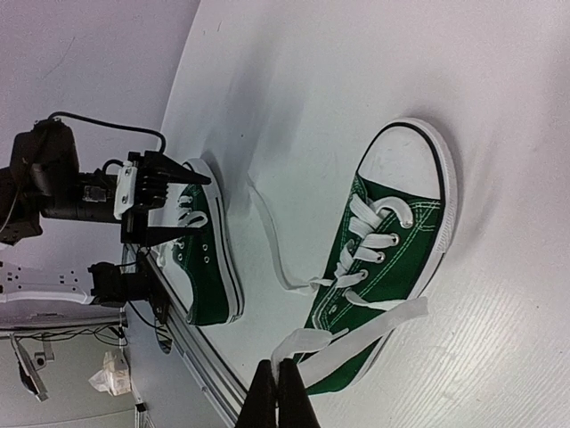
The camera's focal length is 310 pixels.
1. am i right that the point at (230, 274) is further from camera than the point at (411, 127)
Yes
2. Give the 3D distance separating the point at (123, 44) and the point at (230, 274).
Approx. 54.8 cm
3. How far apart are the point at (419, 22) and the point at (468, 168) in real space, point to point?
Approx. 14.7 cm
